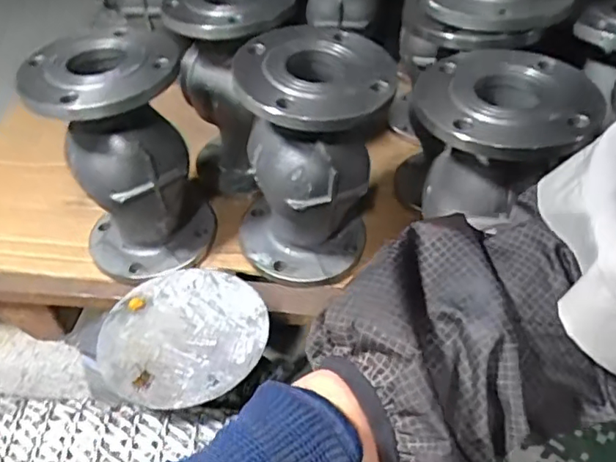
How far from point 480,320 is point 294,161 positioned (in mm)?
410

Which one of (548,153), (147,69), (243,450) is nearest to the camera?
(243,450)

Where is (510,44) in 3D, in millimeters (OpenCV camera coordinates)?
(208, -192, 576)

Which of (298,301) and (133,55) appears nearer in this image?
(133,55)

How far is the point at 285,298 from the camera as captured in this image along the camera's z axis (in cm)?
73.1

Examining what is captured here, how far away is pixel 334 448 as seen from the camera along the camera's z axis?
0.201 m

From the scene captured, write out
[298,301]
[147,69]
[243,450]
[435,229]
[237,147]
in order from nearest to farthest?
[243,450] → [435,229] → [147,69] → [298,301] → [237,147]

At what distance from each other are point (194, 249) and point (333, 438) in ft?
1.944

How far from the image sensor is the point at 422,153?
2.947 ft

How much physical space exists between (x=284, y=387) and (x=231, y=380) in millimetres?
335

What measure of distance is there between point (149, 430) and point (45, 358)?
38.6 centimetres

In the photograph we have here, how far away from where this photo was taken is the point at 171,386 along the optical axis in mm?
525

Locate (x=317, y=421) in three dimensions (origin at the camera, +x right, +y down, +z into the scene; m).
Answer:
(0.003, 0.069, 0.203)

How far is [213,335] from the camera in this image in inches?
22.23

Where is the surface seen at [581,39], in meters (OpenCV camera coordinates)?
(0.256, -0.179, 0.522)

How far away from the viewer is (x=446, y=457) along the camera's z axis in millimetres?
202

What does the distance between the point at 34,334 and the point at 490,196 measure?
678mm

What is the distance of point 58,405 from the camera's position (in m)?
0.556

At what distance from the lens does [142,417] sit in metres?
0.545

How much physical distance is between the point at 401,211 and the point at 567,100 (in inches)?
11.08

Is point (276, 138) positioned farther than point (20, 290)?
No

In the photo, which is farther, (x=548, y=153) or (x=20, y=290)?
(x=20, y=290)

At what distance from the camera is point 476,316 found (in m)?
0.228
